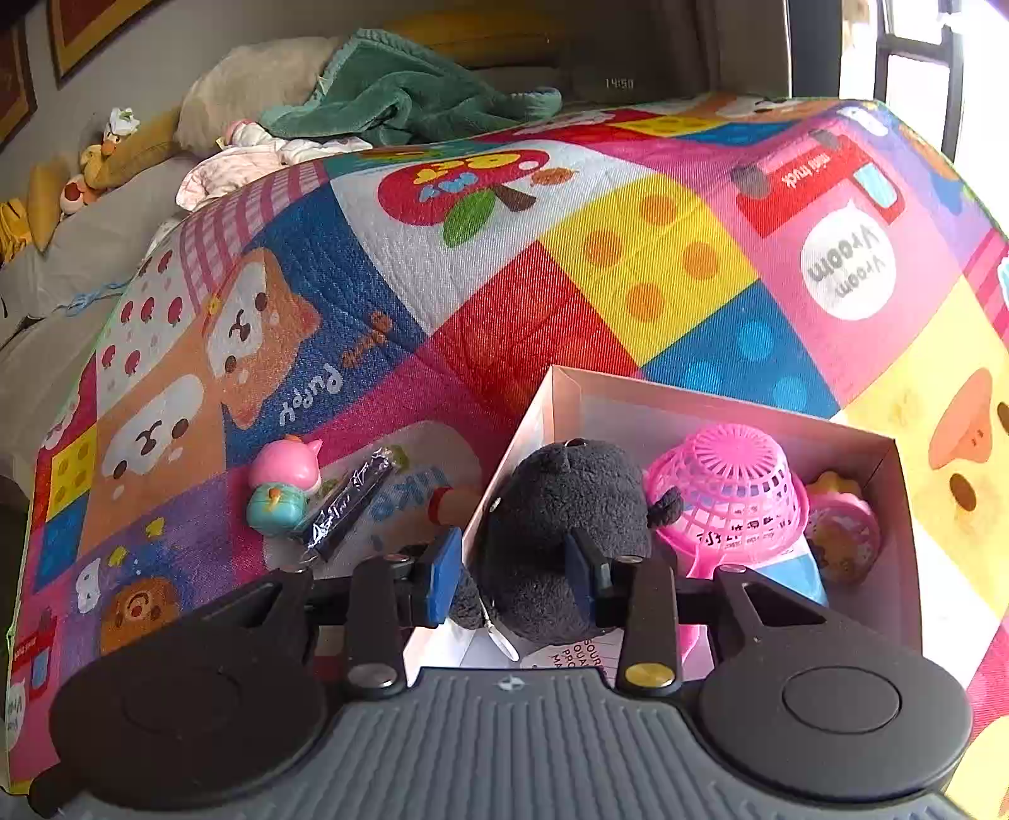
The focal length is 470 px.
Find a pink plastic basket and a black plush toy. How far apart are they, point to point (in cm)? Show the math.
Pink plastic basket: pixel (744, 502), depth ≈ 17.8 cm
Black plush toy: pixel (579, 482), depth ≈ 17.7 cm
Offset across the image ≈ 7.3 cm
Depth offset = 17.8 - 17.7 = 0.1 cm
Distance = √(offset across the image² + depth offset²) = √(7.3² + 0.1²) = 7.3 cm
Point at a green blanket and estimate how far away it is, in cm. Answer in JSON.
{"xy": [386, 89], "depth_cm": 59.9}
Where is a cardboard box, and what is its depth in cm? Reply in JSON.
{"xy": [642, 417], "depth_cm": 23.9}
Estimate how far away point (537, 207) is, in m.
0.27
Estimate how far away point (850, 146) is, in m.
0.24
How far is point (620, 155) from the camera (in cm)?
30.3
